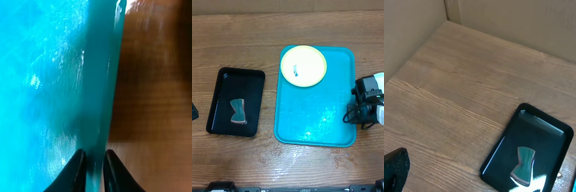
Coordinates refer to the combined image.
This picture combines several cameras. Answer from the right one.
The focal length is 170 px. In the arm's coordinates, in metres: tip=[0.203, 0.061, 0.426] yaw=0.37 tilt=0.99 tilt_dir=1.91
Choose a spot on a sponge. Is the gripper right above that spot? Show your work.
Sponge: pixel (523, 165)
Spot straight below the gripper: (483, 189)
Error right in the image ≈ 0.114 m
Error up in the image ≈ 0.063 m
Image right, in the arm's axes = (cos(yaw), sin(yaw)) = (cos(0.37), sin(0.37)) = (0.932, 0.362)
Image up, in the arm's axes = (-sin(yaw), cos(yaw)) = (-0.362, 0.932)
Move = error right × image right + error up × image up = 0.114 × (0.932, 0.362) + 0.063 × (-0.362, 0.932) = (0.083, 0.100) m
New position = tip + move = (0.203, 0.061) + (0.083, 0.100) = (0.286, 0.161) m
Length of the move = √(0.083² + 0.100²) = 0.130 m
Lined up (within 0.02 m)? 0.130 ≥ 0.02, so no
